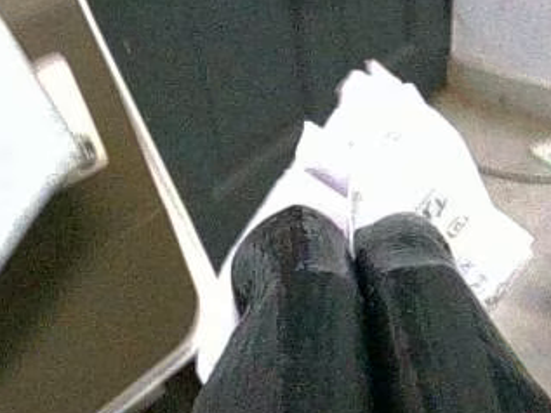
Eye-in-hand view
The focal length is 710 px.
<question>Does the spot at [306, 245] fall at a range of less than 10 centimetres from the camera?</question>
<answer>Yes</answer>
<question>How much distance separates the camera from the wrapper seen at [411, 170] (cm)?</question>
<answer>Roughly 11.6 centimetres</answer>
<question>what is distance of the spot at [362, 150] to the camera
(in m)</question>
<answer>Roughly 0.116 metres</answer>
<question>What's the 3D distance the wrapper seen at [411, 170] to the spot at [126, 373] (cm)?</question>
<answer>Roughly 26.0 centimetres</answer>
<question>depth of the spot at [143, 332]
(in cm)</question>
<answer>Roughly 34.4 centimetres</answer>
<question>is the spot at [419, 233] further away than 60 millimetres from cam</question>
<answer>Yes</answer>
